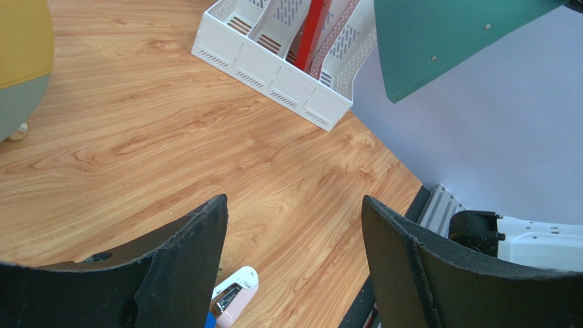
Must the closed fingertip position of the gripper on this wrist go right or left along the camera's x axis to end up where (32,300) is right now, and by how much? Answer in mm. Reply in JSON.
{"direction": "left", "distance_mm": 38}

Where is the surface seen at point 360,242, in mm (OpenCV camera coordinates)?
(111, 129, 505)

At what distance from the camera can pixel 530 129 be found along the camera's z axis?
2.069 ft

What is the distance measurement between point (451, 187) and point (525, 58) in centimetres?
33.1

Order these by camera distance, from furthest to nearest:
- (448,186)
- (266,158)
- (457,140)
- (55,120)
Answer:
(448,186) > (457,140) > (266,158) > (55,120)

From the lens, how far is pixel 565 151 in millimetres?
611

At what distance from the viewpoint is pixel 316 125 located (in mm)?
648

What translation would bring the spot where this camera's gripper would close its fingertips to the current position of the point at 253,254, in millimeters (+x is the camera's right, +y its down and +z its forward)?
(-55, 97, 241)

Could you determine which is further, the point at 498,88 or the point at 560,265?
the point at 498,88

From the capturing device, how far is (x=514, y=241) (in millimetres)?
407

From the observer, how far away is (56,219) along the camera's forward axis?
0.301 m

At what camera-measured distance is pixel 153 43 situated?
53.8cm

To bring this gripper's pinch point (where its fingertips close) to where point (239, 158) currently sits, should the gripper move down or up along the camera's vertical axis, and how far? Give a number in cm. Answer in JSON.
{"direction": "up", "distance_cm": 3.3}

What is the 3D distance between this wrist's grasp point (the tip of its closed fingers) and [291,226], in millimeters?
308

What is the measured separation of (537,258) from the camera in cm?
39.5

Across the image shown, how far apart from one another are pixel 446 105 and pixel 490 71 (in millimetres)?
111

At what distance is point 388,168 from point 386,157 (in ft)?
0.129

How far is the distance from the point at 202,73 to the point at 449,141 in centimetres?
59.4

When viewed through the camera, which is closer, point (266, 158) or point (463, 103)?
point (266, 158)

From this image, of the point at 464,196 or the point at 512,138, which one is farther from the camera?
the point at 464,196

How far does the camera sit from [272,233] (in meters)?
0.425

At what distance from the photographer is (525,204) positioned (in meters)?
0.687

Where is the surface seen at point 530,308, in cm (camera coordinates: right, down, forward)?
(3.7, 2.3, 4.7)

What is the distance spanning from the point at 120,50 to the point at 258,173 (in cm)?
30.9

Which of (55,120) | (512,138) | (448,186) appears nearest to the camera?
(55,120)

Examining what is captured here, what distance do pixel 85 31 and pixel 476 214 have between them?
0.692 meters

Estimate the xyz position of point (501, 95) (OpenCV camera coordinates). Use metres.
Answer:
(0.447, -0.155, 0.636)
